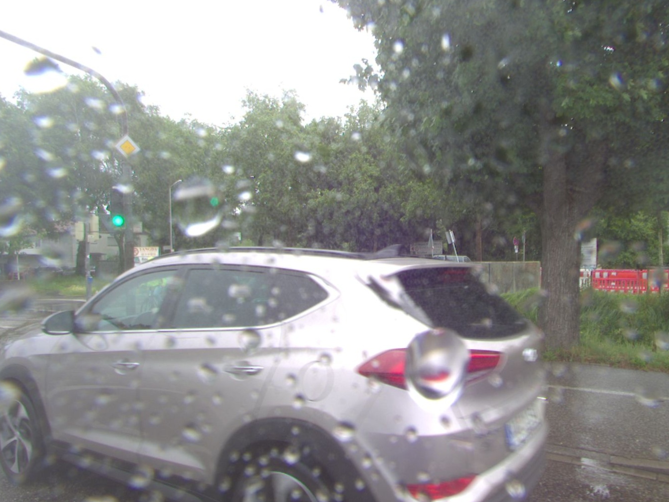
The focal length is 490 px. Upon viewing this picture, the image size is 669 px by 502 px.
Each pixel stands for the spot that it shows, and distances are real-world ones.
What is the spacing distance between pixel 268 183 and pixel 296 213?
5098mm

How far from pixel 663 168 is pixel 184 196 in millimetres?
39815

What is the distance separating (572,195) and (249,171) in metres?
54.0

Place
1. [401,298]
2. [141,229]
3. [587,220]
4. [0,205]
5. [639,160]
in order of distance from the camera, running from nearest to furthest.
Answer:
1. [401,298]
2. [639,160]
3. [587,220]
4. [141,229]
5. [0,205]

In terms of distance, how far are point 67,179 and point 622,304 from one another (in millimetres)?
41775

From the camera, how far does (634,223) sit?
25.2ft

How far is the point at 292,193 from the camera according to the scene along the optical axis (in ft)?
165

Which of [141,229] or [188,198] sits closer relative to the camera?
[141,229]

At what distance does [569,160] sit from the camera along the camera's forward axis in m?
7.50

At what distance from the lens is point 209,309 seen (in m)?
3.08

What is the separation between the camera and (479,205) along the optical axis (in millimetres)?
9311

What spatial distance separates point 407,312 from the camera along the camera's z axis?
7.02 feet

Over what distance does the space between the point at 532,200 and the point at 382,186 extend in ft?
120

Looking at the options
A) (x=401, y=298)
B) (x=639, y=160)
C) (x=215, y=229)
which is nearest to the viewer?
(x=401, y=298)

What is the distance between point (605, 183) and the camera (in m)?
7.26

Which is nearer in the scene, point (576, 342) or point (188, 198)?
point (576, 342)

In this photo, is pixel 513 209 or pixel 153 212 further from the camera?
pixel 153 212

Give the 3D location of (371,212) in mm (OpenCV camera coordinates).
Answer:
(3506, -3405, 45773)

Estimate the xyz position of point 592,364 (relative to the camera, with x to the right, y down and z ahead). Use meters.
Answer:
(3.71, 1.56, 6.66)

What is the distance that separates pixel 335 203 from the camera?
45.5 meters

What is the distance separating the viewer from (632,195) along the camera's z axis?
7.08 meters

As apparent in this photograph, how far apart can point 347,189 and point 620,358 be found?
40.8 metres

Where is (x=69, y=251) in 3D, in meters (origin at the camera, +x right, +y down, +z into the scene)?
(-38.68, 0.17, 76.02)
